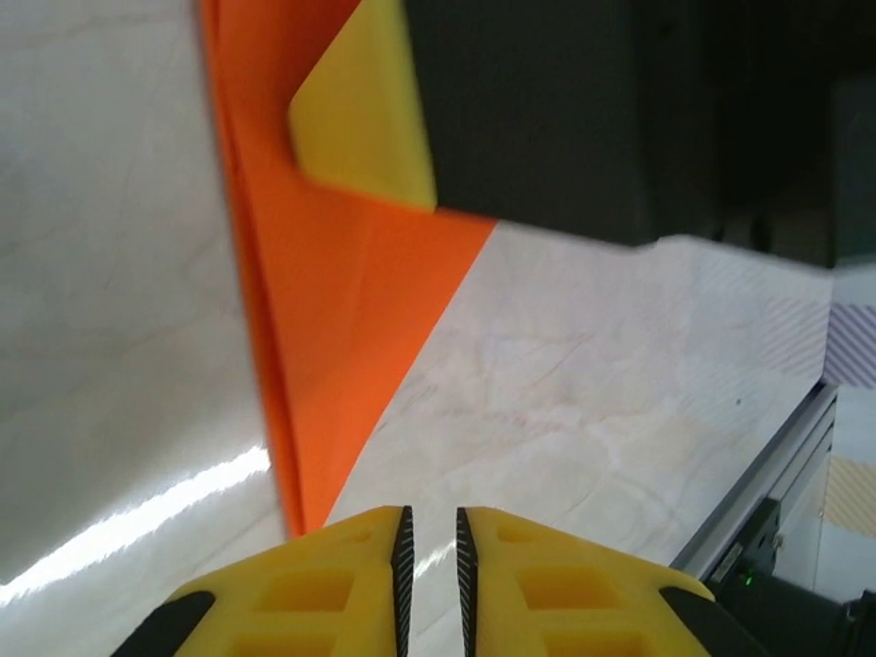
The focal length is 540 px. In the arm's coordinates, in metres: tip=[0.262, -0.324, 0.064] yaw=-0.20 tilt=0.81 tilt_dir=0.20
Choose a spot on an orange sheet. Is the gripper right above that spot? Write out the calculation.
Orange sheet: at (351, 279)
Spot straight below the gripper: (296, 458)
Gap right in the image ≈ 0.016 m
Gap up in the image ≈ 0.041 m
Image right, in the arm's axes = (cos(yaw), sin(yaw)) = (cos(-0.20), sin(-0.20)) = (0.980, -0.199)
Image up, in the arm's axes = (-sin(yaw), cos(yaw)) = (0.199, 0.980)
Move = gap right × image right + gap up × image up = 0.016 × (0.980, -0.199) + 0.041 × (0.199, 0.980) = (0.024, 0.037) m
Target = tip + move = (0.262, -0.324) + (0.024, 0.037) = (0.286, -0.287) m
Distance to move = √(0.024² + 0.037²) = 0.044 m
Lined up (within 0.02 m)? 0.044 ≥ 0.02, so no
